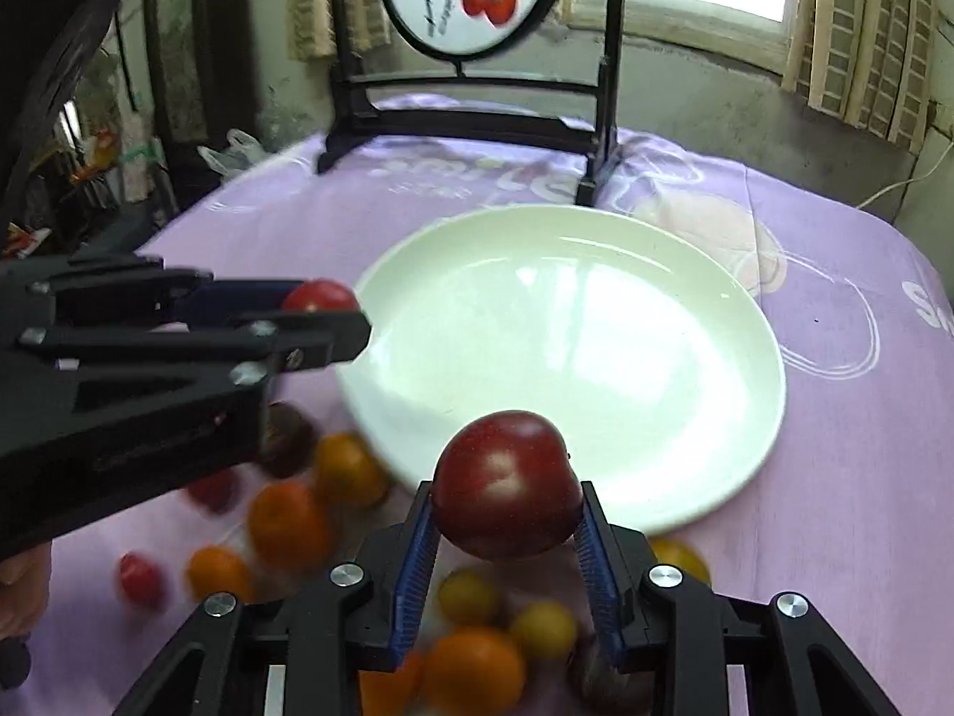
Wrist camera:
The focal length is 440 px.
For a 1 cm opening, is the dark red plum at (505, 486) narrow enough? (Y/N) N
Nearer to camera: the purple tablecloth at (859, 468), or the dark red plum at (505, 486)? dark red plum
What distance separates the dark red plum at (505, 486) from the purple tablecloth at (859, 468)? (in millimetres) 232
